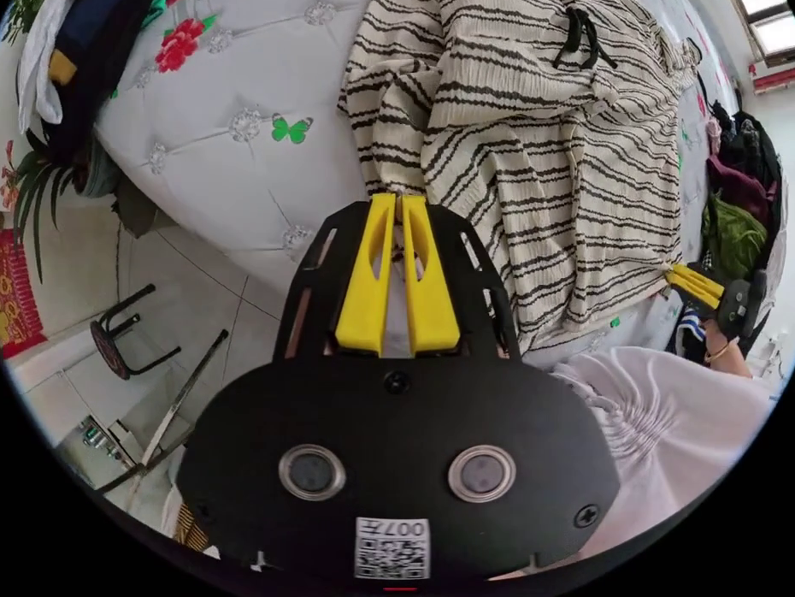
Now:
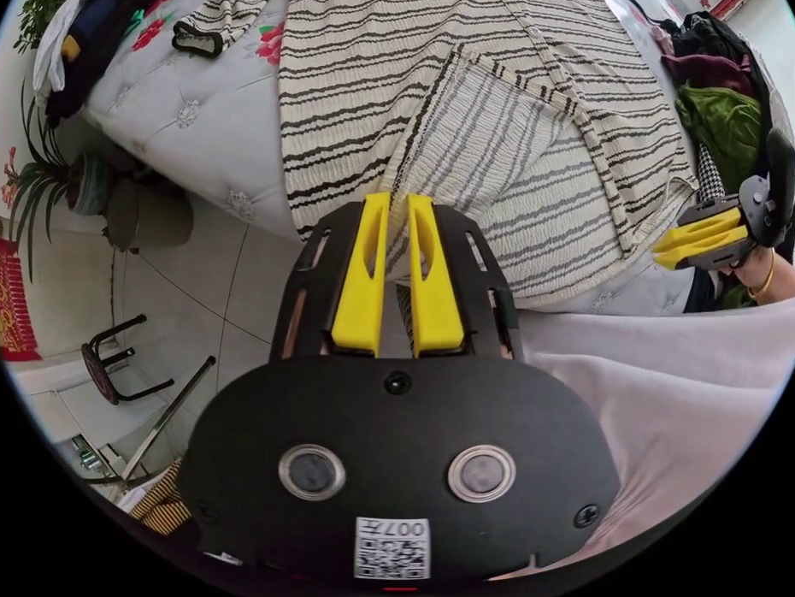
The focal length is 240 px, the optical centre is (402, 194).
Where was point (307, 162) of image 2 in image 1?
hidden
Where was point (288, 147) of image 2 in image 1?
hidden
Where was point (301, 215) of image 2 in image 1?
hidden
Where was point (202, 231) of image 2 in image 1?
hidden
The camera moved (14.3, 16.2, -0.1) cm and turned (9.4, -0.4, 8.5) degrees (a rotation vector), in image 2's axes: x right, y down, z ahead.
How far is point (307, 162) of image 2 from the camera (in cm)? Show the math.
Same point in image 1: hidden, so can't triangulate
Depth by eye: about 17.8 cm
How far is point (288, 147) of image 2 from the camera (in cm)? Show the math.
Same point in image 1: hidden, so can't triangulate
Depth by eye: about 17.7 cm
